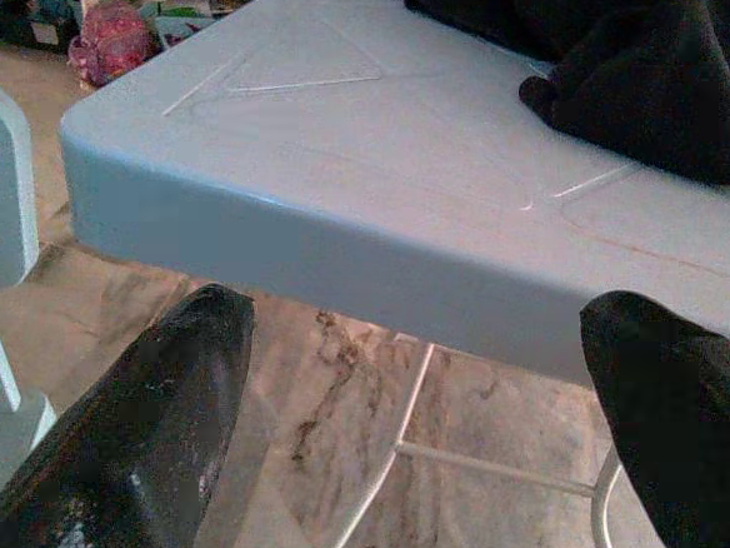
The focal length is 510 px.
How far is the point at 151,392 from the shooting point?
65 mm

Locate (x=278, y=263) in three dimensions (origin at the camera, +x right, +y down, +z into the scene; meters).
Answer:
(-0.030, -0.004, 0.178)

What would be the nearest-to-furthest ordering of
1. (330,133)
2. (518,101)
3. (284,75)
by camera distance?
(330,133) < (284,75) < (518,101)

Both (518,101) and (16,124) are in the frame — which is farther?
(16,124)

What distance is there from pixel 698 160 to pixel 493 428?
855 millimetres

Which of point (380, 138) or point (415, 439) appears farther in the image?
point (415, 439)

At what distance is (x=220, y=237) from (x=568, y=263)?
0.391ft

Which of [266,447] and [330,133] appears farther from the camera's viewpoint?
[266,447]

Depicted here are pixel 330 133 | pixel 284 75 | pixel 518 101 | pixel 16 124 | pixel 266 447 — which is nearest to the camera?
pixel 330 133

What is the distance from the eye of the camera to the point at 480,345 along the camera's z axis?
0.602 feet

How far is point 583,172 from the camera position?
0.728 ft

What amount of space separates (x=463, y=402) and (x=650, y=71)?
2.910 feet

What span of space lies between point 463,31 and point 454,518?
79.2cm

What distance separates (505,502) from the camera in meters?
0.902

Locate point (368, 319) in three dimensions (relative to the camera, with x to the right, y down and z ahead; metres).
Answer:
(0.001, 0.017, 0.186)

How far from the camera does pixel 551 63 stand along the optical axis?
1.122 feet

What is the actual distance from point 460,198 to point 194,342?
131mm

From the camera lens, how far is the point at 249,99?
0.688ft

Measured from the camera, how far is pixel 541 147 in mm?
232

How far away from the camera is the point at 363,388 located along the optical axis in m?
1.023

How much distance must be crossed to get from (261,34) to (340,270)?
0.166 metres

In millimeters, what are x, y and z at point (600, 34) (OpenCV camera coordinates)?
(118, -120, 247)

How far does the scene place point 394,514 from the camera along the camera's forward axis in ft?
2.808
